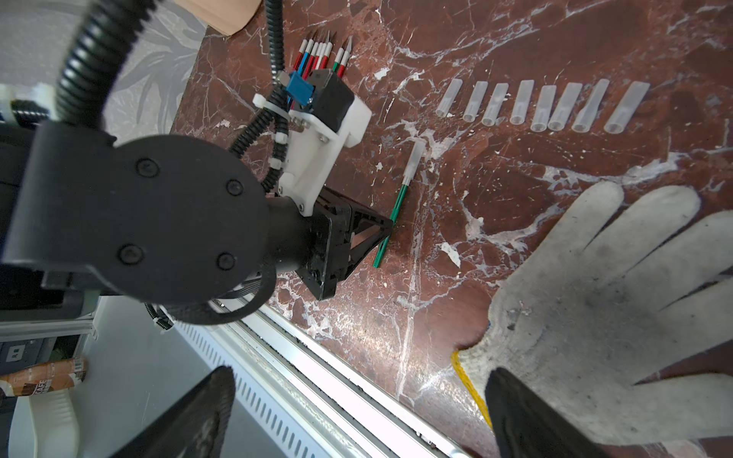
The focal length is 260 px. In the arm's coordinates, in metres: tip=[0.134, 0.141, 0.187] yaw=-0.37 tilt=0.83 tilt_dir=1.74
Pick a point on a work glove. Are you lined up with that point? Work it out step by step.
Work glove: pixel (595, 285)
Spot straight below the gripper: (451, 324)
Gap right in the image: about 0.112 m
Gap up in the image: about 0.034 m
Image right, in the arm's axes = (cos(yaw), sin(yaw)) = (cos(-0.37), sin(-0.37)) = (0.932, -0.362)
Image up, in the arm's axes = (-sin(yaw), cos(yaw)) = (0.362, 0.932)
Move = gap right * image right + gap up * image up = 0.112 * (0.932, -0.362) + 0.034 * (0.362, 0.932) = (0.117, -0.009) m
New position = tip + move = (0.134, 0.141) + (0.117, -0.009) = (0.251, 0.132) m
Length of the move = sqrt(0.117^2 + (-0.009)^2) = 0.117 m
Lined up (within 0.02 m)? 0.117 >= 0.02, so no
